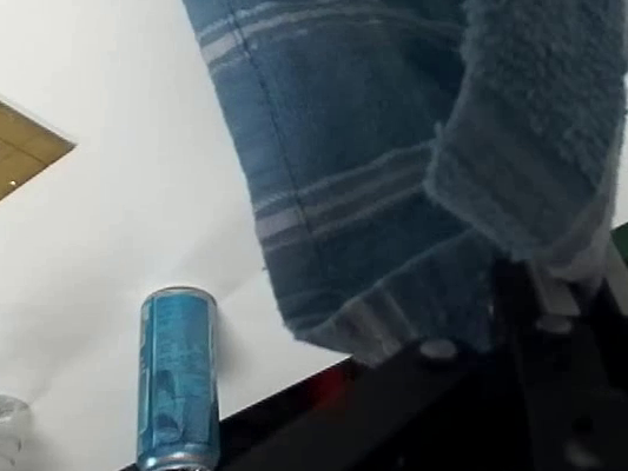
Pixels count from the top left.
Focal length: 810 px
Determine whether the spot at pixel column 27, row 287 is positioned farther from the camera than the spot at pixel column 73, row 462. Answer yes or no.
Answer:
No.
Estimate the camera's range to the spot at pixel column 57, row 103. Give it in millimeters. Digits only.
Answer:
556
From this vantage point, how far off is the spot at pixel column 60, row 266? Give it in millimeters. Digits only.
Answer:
700
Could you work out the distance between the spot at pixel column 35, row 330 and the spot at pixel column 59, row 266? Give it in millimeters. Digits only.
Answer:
101
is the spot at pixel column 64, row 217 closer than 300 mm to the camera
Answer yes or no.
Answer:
No.
